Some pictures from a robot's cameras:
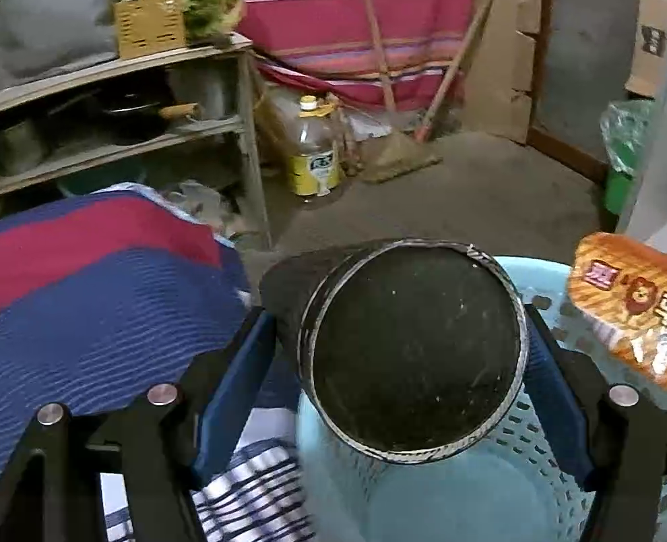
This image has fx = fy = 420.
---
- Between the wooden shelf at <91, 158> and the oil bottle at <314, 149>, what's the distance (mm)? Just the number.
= 651
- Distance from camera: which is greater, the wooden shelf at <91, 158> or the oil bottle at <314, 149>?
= oil bottle
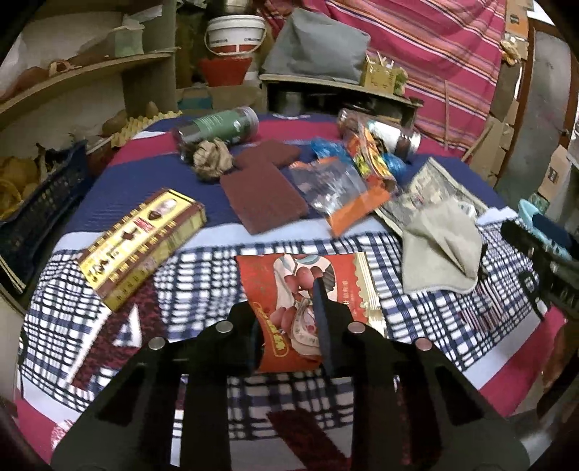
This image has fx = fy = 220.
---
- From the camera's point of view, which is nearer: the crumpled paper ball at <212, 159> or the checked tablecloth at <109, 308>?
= checked tablecloth
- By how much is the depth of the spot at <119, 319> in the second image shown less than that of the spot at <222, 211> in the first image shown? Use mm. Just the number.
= 1031
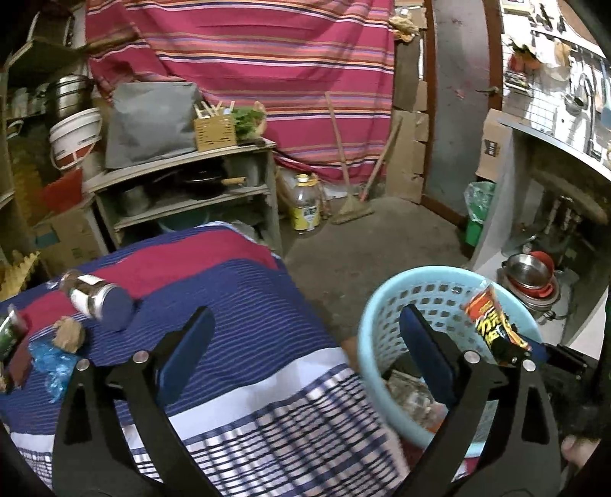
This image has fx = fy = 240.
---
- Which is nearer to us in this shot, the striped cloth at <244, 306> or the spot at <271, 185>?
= striped cloth at <244, 306>
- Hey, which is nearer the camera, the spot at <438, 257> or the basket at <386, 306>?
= basket at <386, 306>
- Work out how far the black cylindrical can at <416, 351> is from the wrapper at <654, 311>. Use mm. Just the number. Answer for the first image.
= 168
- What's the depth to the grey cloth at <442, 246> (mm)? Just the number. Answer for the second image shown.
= 161
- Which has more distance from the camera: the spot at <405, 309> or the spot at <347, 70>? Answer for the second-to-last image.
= spot at <347, 70>
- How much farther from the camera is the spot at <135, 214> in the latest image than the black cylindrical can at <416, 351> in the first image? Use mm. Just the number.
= 735
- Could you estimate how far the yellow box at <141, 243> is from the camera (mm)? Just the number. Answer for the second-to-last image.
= 151
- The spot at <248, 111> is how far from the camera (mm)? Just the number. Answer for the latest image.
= 933
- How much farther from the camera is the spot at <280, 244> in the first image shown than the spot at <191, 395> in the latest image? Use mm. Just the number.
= 1015
